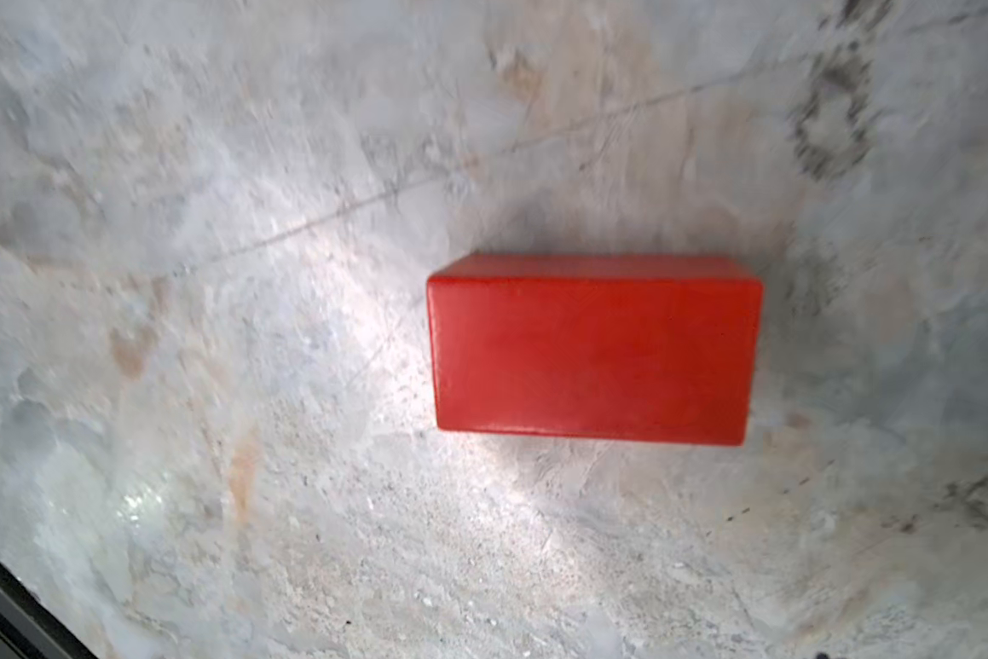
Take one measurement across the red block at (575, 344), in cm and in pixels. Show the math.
True size ≈ 6.0 cm
Opposite edges: (429, 338), (756, 352)
Size in pixels = sqrt((756 - 429)^2 + (352 - 338)^2) = 327 px
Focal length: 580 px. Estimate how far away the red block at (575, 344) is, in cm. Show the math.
Depth = focal length * true size / size in pixels = 580 * 6.0 / 327 = 10.6 cm
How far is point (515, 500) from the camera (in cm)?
15.0
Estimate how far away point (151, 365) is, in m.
0.15
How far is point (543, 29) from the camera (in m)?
0.12
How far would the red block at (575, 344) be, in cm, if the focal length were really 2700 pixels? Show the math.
Depth = focal length * true size / size in pixels = 2700 * 6.0 / 327 = 49.5 cm
